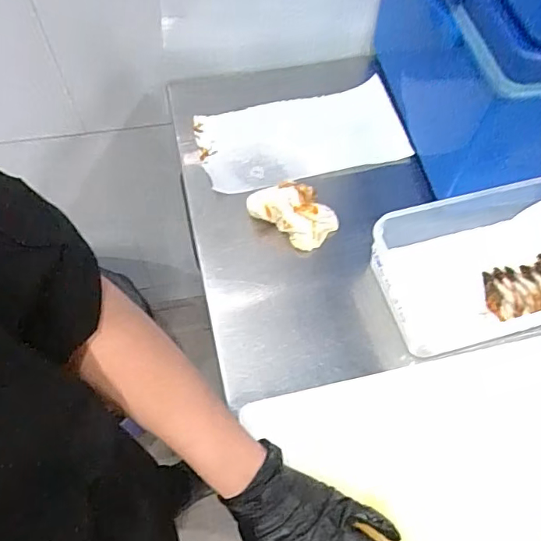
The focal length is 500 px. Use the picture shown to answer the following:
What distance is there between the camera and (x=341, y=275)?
63.6 cm

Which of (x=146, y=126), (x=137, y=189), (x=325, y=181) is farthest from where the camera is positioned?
(x=137, y=189)

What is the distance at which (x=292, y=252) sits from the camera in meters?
0.648

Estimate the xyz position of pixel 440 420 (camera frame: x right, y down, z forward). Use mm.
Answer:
(182, 160, 528)

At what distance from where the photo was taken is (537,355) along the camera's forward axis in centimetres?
56.5

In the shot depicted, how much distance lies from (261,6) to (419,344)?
0.658 metres

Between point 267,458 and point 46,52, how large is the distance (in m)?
0.649

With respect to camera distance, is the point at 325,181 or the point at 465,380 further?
the point at 325,181

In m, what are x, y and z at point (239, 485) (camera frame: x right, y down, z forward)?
(-0.026, 0.181, 0.417)

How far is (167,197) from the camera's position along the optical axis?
116.3 centimetres

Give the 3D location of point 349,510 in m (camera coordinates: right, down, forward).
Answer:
(0.071, 0.217, 0.446)

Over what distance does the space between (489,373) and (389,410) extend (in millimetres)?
125

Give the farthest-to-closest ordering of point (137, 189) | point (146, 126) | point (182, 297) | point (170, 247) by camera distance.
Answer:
point (182, 297), point (170, 247), point (137, 189), point (146, 126)

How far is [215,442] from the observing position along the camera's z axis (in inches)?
16.08

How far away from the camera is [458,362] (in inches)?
21.86

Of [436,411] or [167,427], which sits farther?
[436,411]

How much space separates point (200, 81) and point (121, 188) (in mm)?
359

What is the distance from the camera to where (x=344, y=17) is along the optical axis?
0.892 m

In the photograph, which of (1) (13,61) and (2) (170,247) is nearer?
(1) (13,61)

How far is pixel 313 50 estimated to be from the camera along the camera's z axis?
95.3 cm

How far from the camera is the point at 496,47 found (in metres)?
0.527

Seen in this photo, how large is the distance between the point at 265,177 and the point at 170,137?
1.113 ft

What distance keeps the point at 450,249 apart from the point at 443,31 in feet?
0.875
